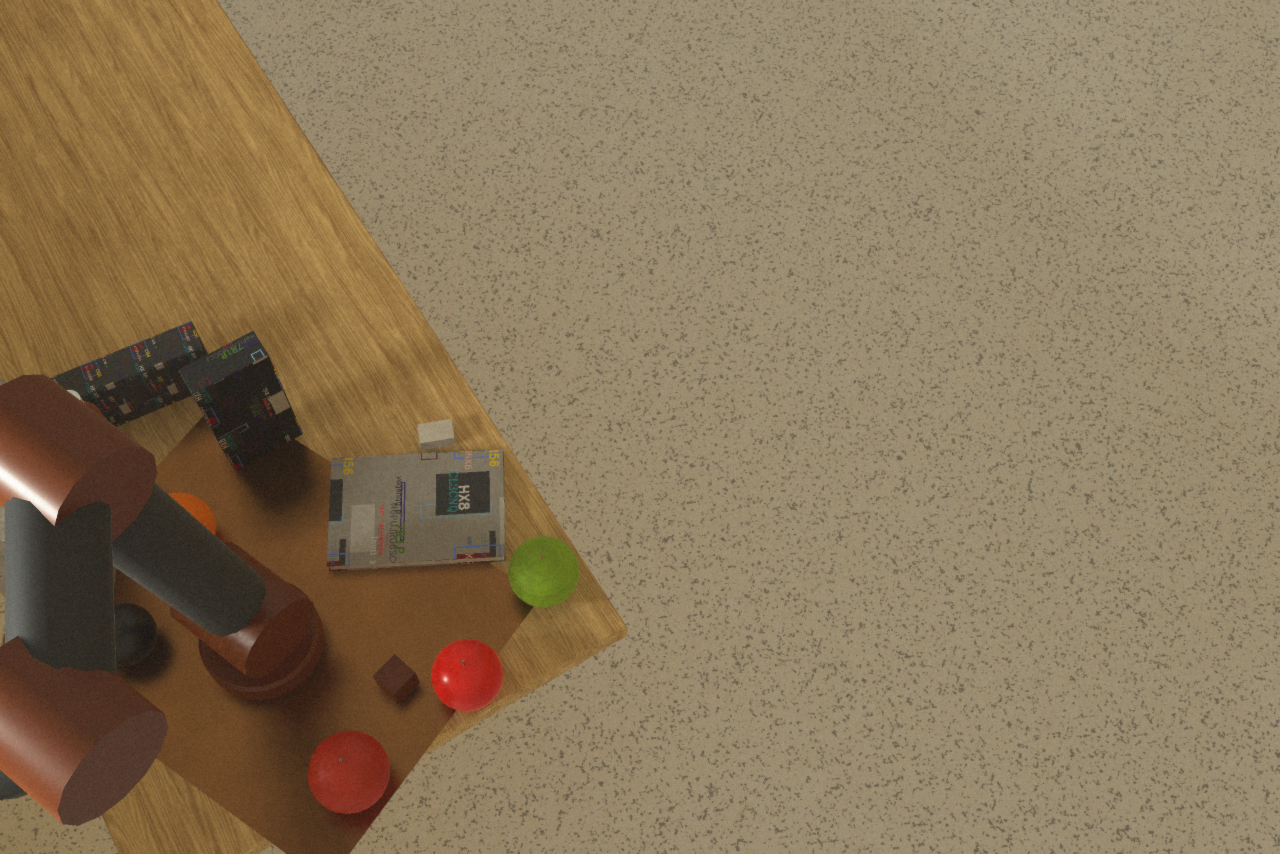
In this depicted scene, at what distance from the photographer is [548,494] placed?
2355 mm

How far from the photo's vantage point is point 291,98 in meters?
2.743

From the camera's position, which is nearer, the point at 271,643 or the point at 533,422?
the point at 271,643

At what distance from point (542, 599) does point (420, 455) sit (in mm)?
241

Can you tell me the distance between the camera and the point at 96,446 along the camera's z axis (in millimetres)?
1064

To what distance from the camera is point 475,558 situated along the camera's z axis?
1618 mm

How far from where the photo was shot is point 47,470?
1.051 meters

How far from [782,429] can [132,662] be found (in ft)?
3.883

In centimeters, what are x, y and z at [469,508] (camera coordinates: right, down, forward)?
(-19.1, 9.1, 164.1)

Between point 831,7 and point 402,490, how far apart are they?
161.7 centimetres

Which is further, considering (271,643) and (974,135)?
(974,135)

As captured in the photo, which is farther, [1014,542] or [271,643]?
[1014,542]

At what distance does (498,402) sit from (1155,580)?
1.083 m

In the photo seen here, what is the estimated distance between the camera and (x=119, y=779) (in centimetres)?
104.2

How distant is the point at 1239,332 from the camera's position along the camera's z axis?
8.181 feet

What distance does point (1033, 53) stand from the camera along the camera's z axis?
109.80 inches

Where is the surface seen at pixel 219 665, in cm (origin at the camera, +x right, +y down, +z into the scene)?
(-43.9, 24.9, 153.4)
